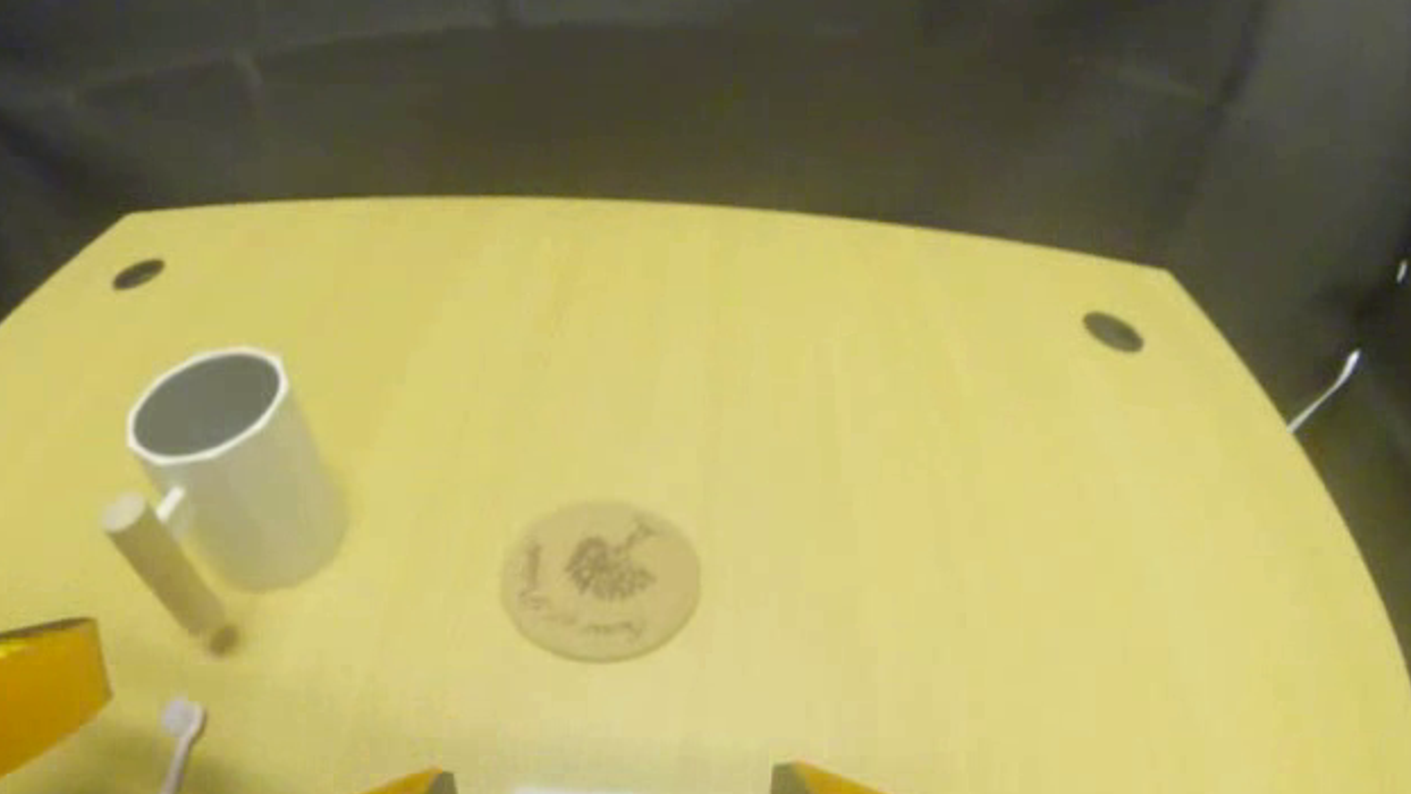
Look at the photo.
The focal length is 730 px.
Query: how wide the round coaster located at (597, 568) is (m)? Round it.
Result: 0.09 meters
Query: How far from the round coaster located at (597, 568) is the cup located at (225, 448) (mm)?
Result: 173 millimeters
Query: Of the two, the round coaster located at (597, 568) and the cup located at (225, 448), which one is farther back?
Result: The round coaster
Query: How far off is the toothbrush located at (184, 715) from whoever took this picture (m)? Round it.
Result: 0.26 meters
